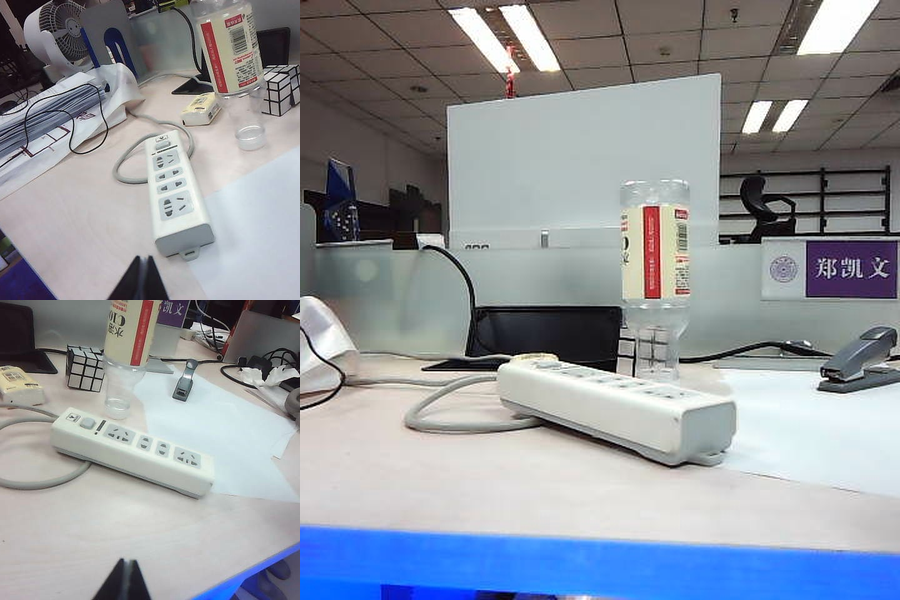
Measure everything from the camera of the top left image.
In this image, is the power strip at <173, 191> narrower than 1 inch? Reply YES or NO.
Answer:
NO.
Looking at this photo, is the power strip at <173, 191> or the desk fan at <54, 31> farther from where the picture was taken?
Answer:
The desk fan.
